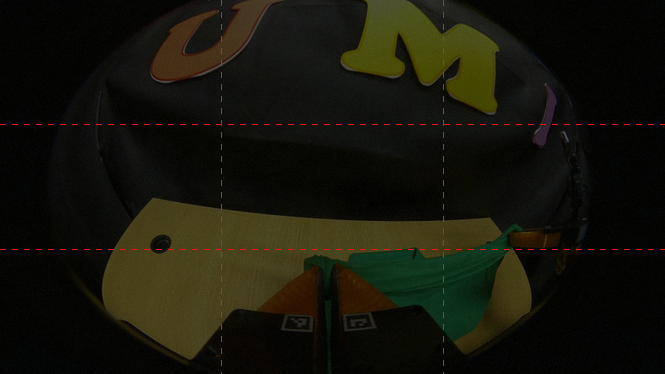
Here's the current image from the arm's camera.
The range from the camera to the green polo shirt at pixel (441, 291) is 18.9 centimeters.
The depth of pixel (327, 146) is 29.1 centimeters.
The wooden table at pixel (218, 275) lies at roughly 18.6 centimeters from the camera.
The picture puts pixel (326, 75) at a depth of 21.0 centimeters.
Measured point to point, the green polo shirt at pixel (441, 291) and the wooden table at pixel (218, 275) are 37.7 centimeters apart.
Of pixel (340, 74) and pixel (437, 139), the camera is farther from pixel (437, 139).
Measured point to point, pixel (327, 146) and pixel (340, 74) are 15.1 centimeters apart.
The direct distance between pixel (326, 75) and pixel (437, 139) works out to 26.4 centimeters.
